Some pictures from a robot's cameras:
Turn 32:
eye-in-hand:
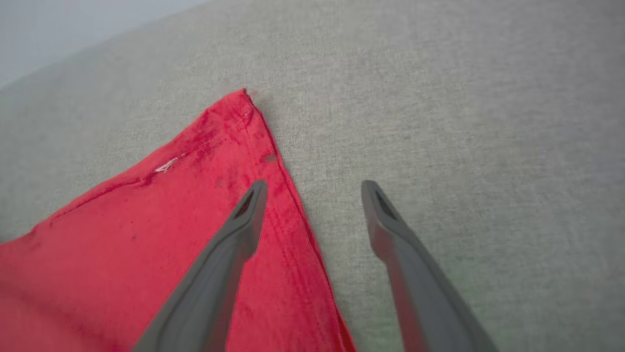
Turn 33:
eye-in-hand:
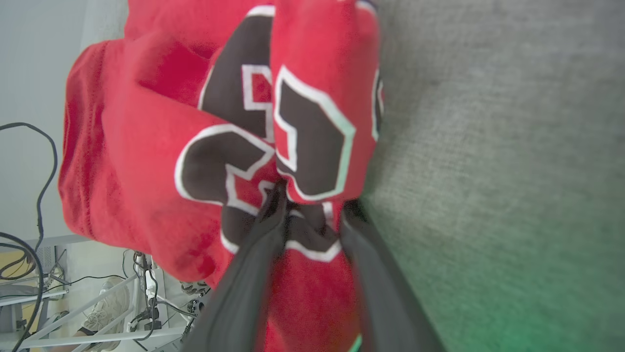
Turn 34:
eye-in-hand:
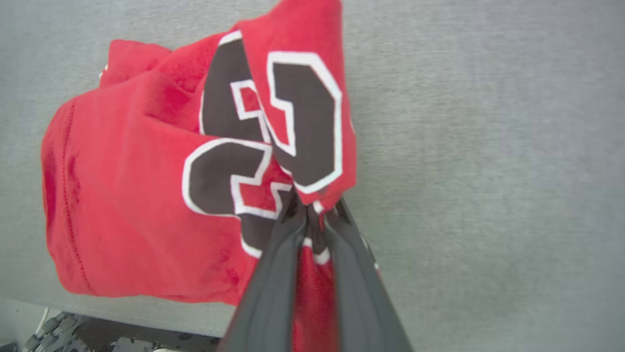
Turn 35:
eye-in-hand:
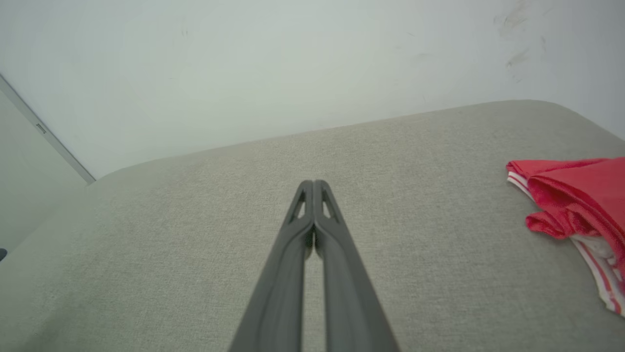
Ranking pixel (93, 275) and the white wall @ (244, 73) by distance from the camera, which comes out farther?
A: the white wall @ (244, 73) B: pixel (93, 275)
A: the white wall @ (244, 73)
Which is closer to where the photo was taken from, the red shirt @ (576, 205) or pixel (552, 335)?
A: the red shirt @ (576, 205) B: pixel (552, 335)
B: pixel (552, 335)
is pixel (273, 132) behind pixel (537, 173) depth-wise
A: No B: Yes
B: Yes
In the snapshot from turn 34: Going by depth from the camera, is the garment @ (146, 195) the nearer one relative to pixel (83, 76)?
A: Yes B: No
A: Yes
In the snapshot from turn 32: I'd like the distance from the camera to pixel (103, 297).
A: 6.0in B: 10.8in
A: 6.0in
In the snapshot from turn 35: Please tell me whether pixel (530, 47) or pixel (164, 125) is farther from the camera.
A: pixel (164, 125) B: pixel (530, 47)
A: pixel (164, 125)
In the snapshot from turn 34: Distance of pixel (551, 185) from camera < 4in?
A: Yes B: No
B: No
